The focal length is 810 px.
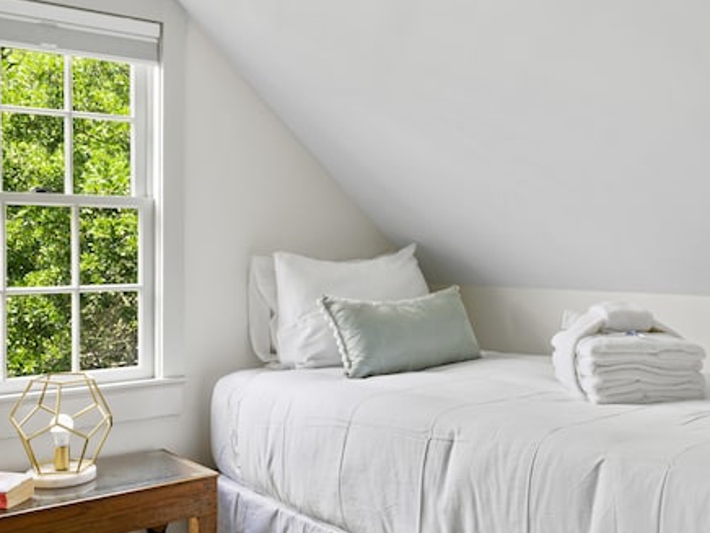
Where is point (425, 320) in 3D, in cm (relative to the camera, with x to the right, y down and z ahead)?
(26, 20, 297)

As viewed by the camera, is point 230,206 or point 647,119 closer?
point 647,119

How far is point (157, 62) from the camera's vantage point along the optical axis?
3.04 meters

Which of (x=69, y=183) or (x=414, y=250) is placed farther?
(x=414, y=250)

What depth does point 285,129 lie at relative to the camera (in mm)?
3405

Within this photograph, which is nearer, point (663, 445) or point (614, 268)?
point (663, 445)

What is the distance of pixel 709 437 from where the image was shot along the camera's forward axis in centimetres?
179

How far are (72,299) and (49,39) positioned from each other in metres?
0.91

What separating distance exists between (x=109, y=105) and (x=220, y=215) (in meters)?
0.58

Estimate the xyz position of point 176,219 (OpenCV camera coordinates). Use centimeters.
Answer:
(-67, -18, 308)

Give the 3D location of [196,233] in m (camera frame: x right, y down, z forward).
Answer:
(-0.61, -0.13, 3.14)

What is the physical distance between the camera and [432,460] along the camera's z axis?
6.96 ft

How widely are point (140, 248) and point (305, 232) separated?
72 cm

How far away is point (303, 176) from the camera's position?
11.4 ft

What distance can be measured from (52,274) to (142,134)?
613mm

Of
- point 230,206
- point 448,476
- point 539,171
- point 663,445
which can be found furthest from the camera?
point 230,206

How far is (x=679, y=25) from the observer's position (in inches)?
76.3

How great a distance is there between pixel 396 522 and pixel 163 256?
139 cm

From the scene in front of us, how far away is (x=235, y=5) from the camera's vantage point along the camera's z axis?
285 cm

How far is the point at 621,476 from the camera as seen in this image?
170 cm

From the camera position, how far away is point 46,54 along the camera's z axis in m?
2.89

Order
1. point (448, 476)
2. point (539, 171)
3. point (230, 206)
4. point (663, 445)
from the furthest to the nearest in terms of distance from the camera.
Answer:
point (230, 206)
point (539, 171)
point (448, 476)
point (663, 445)

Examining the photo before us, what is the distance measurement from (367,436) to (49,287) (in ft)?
4.30
